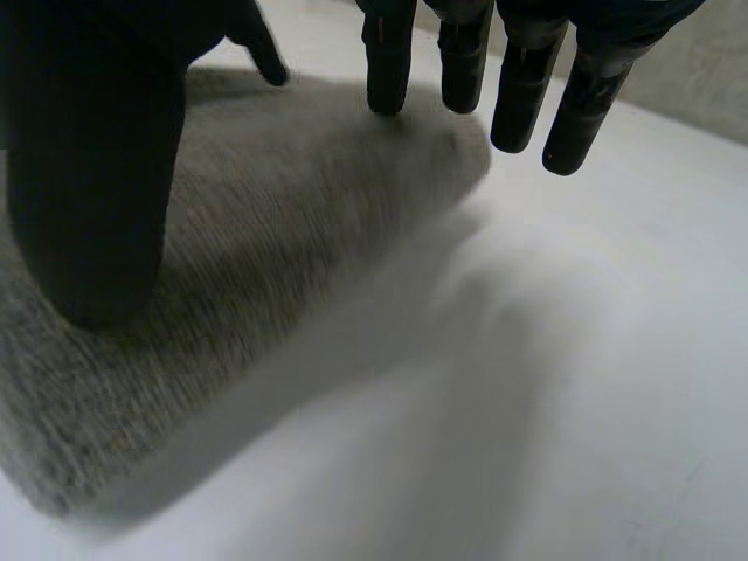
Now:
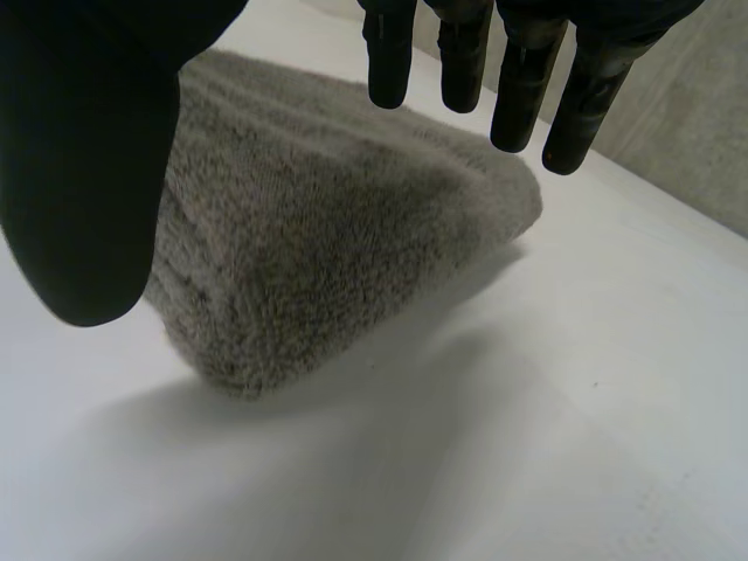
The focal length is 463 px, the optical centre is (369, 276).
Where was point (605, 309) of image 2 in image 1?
[582, 273]
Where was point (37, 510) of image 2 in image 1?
out of view
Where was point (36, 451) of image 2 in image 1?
out of view
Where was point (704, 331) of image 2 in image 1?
[702, 273]
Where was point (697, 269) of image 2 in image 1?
[690, 197]
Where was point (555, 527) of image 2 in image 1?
out of view
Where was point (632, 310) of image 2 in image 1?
[615, 266]
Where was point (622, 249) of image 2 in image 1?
[600, 193]
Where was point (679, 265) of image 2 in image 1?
[669, 197]
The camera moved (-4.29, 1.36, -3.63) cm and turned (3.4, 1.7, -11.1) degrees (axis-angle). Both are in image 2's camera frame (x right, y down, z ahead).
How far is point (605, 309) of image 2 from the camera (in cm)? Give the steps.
In image 1: (582, 273)
Lens distortion: small
Corrected for the turn = (582, 273) rotated by (-3.4, -1.7, 11.1) degrees = (560, 340)
Disparity in x = 560 - 605 = -45 px
Pixels from centre = 560 - 369 = 191 px
Depth = (focal length * move right - pixels from centre * move ahead) / disparity = (463 * (-4.29) - 191 * (-3.63)) / (-45) = (-1986.27 - (-693.33)) / (-45) = -1292.94 / (-45) = 28.7 cm
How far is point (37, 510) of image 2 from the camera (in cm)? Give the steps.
In image 1: out of view, so can't triangulate
Depth ~ 13.1 cm
